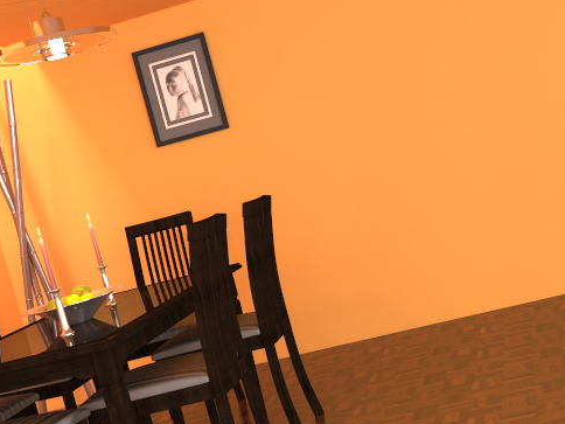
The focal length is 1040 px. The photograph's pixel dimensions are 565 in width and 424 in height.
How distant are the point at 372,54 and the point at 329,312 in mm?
1202

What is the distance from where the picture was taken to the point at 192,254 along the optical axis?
279 cm

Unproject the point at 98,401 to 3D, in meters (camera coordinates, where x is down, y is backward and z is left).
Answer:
(0.51, -2.85, 0.50)

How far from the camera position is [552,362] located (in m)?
3.49

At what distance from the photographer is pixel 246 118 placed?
189 inches

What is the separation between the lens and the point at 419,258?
185 inches

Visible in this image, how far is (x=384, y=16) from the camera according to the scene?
4.61 m

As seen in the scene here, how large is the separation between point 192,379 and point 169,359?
30 centimetres

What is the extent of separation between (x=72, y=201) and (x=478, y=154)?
194 cm

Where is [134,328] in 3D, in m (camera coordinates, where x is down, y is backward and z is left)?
(0.31, -2.80, 0.39)

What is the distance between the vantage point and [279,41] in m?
4.72

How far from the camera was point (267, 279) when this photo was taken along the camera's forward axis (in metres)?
3.52

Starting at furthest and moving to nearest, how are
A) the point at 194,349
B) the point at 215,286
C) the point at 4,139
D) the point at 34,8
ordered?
1. the point at 4,139
2. the point at 34,8
3. the point at 194,349
4. the point at 215,286

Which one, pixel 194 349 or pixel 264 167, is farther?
pixel 264 167

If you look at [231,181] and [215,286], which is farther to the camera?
[231,181]

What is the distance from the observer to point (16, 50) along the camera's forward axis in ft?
11.3

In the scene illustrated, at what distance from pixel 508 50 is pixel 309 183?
3.52ft

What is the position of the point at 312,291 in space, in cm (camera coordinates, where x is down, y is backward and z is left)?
(37, -482, -14)

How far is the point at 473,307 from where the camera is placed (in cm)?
466

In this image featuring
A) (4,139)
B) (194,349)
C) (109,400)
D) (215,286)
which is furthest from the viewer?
(4,139)

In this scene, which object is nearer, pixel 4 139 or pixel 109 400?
pixel 109 400

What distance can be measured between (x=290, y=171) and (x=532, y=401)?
1.97 metres

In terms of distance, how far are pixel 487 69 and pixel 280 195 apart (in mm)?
1100
